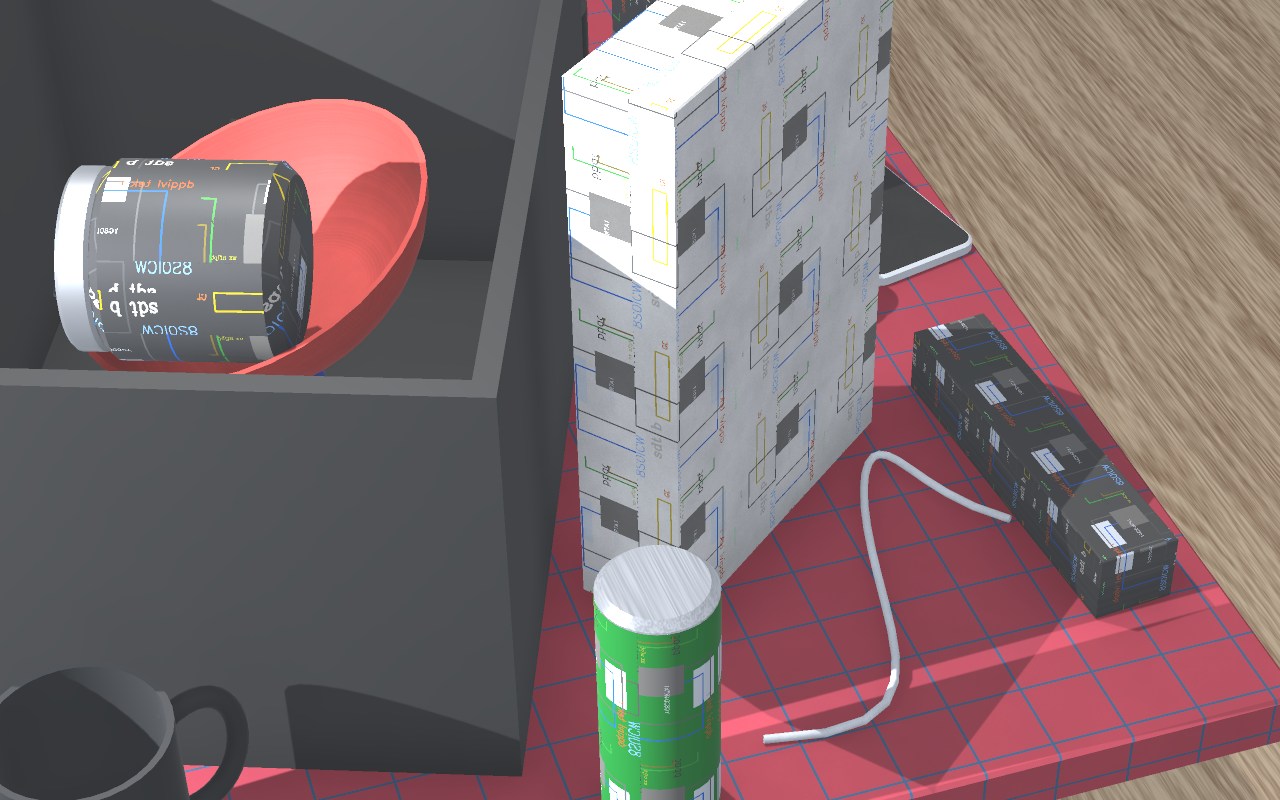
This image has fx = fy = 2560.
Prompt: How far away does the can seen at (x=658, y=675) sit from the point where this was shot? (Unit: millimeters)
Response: 1053 mm.

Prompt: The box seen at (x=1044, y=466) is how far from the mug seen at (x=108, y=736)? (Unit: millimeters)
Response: 469 mm.

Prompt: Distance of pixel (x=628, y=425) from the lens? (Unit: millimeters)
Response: 1160 mm.

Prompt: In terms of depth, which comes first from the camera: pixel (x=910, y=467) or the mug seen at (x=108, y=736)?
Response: The mug seen at (x=108, y=736).

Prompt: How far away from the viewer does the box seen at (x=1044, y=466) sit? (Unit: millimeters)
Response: 1255 mm.

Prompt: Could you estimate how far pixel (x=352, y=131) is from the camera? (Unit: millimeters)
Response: 1220 mm.

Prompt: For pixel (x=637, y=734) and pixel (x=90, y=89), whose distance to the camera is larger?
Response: Pixel (x=90, y=89).

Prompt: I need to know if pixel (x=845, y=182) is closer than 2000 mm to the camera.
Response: Yes.

